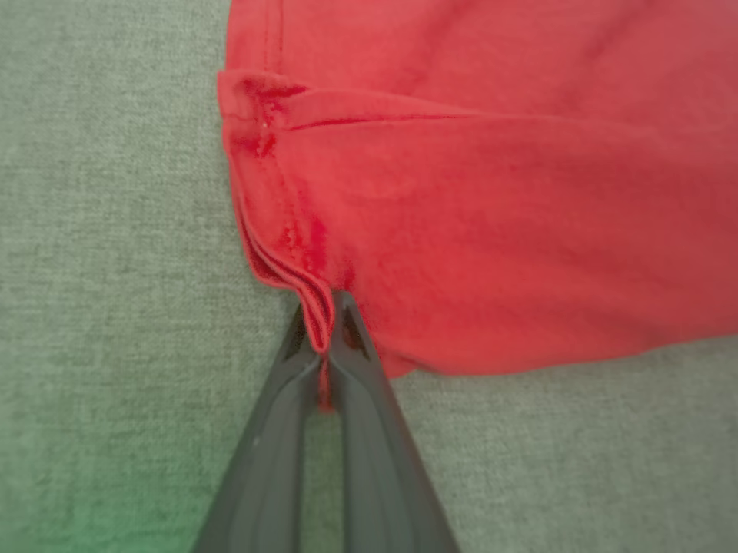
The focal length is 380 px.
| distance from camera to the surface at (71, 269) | 3.2 inches. |
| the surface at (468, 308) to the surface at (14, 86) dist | 5.5 inches. |
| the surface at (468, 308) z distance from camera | 4.1 inches. |
